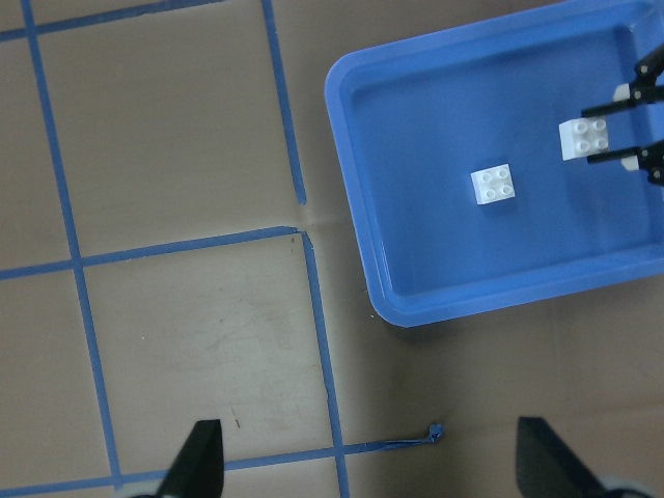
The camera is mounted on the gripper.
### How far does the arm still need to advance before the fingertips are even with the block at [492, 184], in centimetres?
That'd be 31.5 cm.

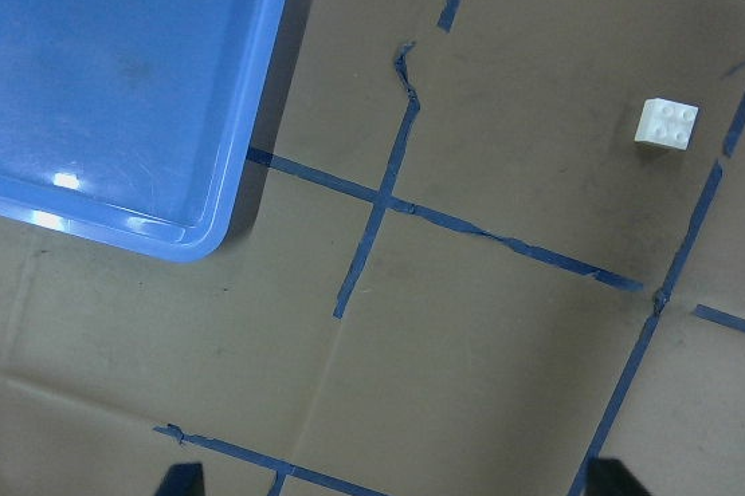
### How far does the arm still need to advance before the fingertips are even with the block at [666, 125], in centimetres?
That'd be 30.9 cm.

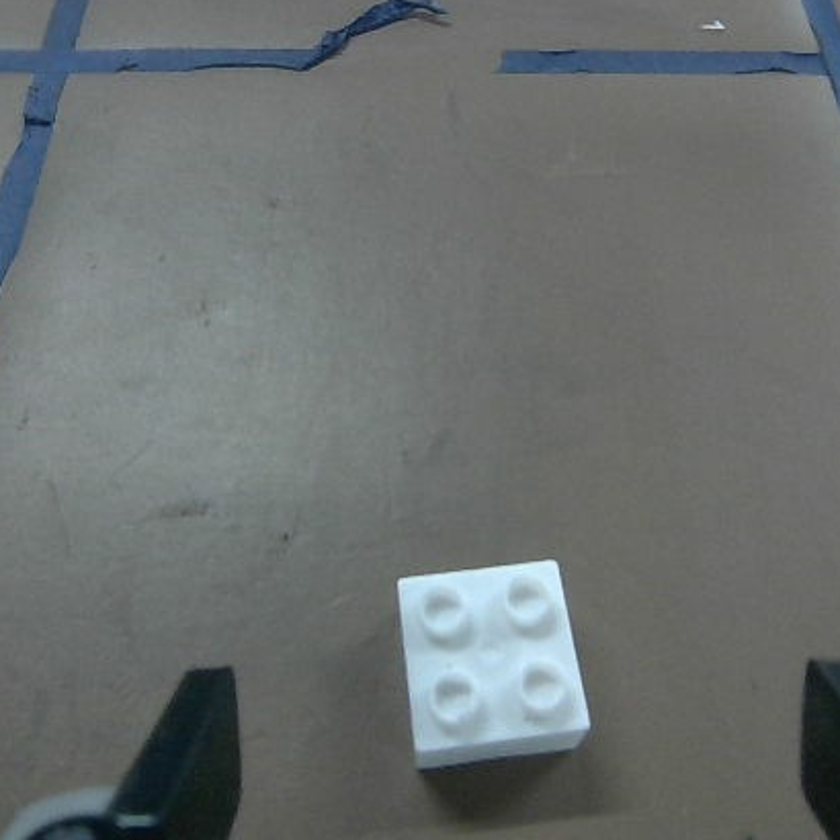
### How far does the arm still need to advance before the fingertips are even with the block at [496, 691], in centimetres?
That'd be 1.0 cm.

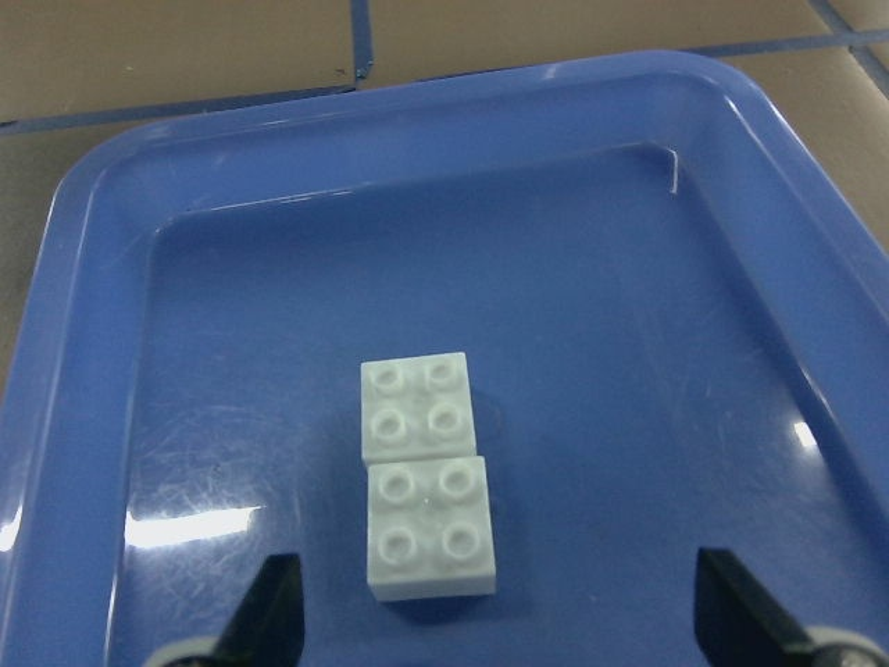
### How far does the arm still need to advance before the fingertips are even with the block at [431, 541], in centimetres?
That'd be 0.6 cm.

